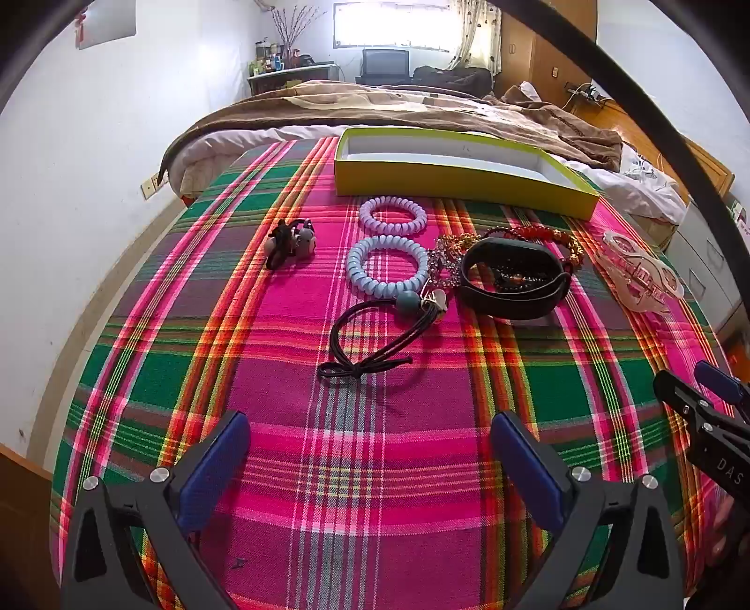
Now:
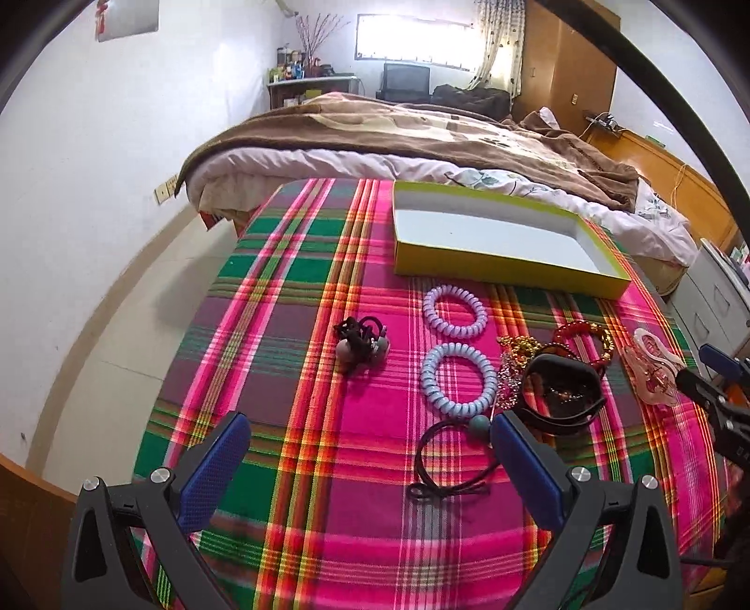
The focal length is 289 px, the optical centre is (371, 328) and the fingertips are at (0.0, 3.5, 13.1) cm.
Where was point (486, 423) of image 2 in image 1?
[415, 298]
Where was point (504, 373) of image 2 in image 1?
[439, 255]
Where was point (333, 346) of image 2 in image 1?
[264, 249]
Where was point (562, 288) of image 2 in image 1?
[521, 204]
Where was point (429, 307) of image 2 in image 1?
[364, 212]
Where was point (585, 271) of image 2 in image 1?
[541, 181]
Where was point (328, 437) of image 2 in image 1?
[245, 322]
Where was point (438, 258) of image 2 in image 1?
[380, 173]
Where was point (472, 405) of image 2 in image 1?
[400, 284]
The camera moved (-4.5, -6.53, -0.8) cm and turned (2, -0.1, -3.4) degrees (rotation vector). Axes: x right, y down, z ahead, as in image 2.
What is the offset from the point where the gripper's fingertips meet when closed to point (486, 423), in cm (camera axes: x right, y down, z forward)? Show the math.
In image 1: (415, 298)
Lens distortion: too large to triangulate
Depth ~ 15.4 cm
Right of the camera ~ 6.8 cm
Down from the camera ~ 5.6 cm
From the fingertips = (right, down, depth) - fingertips = (6.8, 5.6, 15.4) - (0.0, 3.5, 13.1) = (6.8, 2.1, 2.3) cm
Between the fingers? no
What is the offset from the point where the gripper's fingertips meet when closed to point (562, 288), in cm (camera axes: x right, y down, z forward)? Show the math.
In image 1: (521, 204)
Lens distortion: too large to triangulate
Depth ~ 24.9 cm
Right of the camera ~ 19.7 cm
Down from the camera ~ -4.1 cm
From the fingertips = (right, down, depth) - fingertips = (19.7, -4.1, 24.9) - (0.0, 3.5, 13.1) = (19.7, -7.6, 11.8) cm
Between the fingers? no
